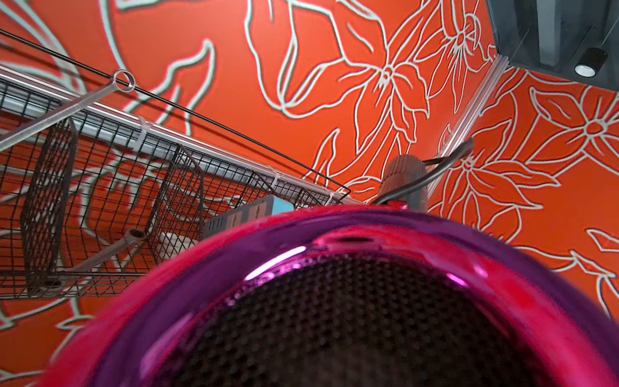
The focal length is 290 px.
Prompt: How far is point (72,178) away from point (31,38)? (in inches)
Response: Around 5.4 inches

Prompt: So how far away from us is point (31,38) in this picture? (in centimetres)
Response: Around 30.1 centimetres

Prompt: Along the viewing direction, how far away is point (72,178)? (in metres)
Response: Around 0.375 metres

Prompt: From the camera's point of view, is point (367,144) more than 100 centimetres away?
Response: No

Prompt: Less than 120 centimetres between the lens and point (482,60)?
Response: Yes

